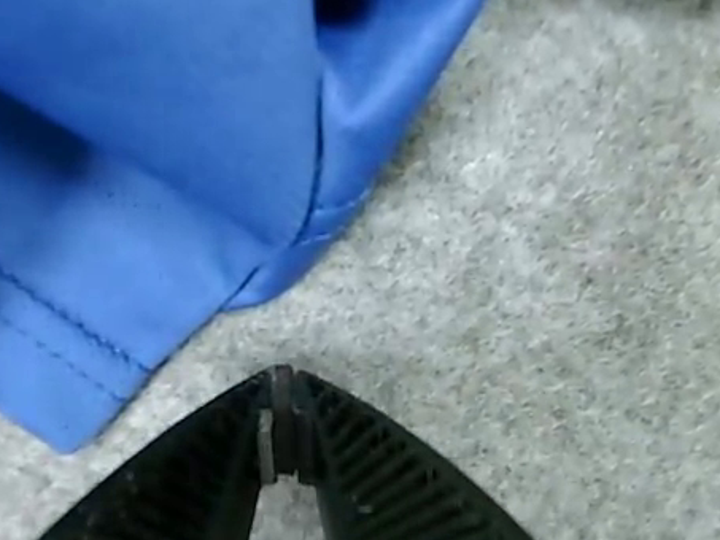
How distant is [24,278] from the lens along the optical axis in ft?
0.353

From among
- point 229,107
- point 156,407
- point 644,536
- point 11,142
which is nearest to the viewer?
point 229,107

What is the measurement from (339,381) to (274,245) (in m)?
0.033

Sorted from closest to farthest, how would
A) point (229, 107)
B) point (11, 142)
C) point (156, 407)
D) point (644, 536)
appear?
point (229, 107) < point (11, 142) < point (156, 407) < point (644, 536)

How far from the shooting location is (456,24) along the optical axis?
0.274ft

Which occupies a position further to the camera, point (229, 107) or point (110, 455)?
point (110, 455)

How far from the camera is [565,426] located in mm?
137

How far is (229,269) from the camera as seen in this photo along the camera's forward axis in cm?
11.1

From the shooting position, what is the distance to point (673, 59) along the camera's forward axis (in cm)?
12.4

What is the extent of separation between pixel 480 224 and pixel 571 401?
0.038m

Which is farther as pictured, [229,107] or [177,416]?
[177,416]

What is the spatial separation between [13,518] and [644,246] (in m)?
0.120

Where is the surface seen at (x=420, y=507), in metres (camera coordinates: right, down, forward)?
(0.008, 0.031, 0.094)

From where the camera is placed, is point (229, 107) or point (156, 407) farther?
point (156, 407)

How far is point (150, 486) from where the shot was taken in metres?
0.094

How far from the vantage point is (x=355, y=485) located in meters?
0.098

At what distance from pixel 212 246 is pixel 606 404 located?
0.258 ft

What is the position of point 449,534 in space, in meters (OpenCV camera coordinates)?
(0.011, 0.033, 0.090)

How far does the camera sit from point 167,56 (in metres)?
0.075

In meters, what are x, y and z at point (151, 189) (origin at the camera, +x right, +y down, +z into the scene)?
(-0.032, -0.012, 0.109)

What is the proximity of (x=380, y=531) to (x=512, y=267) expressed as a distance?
0.055 meters

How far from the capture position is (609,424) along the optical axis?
0.453 feet

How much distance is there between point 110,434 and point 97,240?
3.5 centimetres
